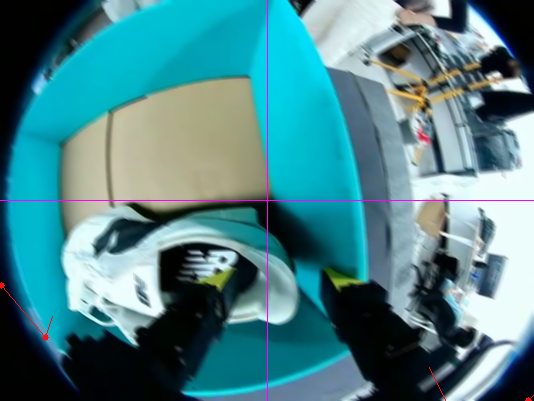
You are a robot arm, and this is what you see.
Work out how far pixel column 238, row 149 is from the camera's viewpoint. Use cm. 19.1
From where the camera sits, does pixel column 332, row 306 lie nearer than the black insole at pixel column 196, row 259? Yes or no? Yes
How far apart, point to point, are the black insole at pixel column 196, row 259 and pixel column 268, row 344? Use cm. 9.7
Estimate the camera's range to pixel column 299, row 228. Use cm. 15.0
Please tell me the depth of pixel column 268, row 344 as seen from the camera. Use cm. 11.2
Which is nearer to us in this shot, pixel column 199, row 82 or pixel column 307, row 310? pixel column 307, row 310
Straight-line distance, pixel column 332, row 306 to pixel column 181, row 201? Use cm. 17.7
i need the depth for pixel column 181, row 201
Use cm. 17.4
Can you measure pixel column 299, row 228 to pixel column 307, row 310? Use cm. 8.1
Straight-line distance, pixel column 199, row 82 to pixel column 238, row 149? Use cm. 11.3
